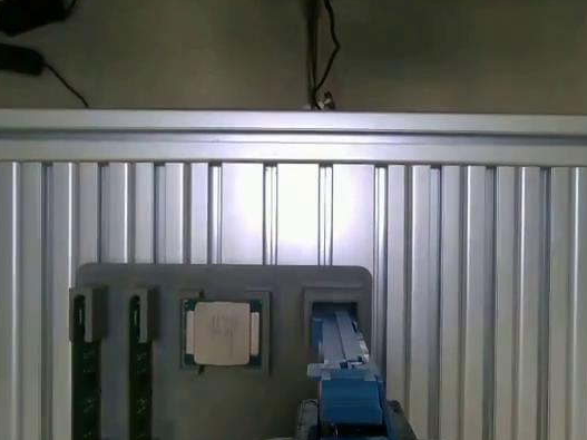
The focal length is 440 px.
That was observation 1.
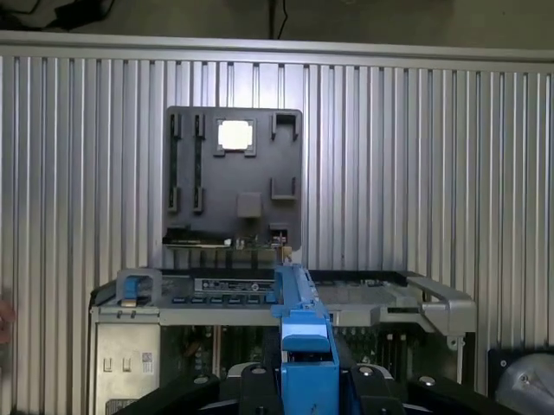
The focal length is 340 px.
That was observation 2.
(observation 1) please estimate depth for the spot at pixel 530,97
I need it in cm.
Somewhere near 114.3 centimeters.
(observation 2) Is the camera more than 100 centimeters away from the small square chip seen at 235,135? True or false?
false
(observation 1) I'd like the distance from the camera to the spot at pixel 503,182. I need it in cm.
Roughly 31.1 centimeters from the viewpoint.
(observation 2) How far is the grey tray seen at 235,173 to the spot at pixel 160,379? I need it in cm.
I'd say 29.0 centimeters.
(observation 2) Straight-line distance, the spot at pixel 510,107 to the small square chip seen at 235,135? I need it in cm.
It comes to 45.0 centimeters.
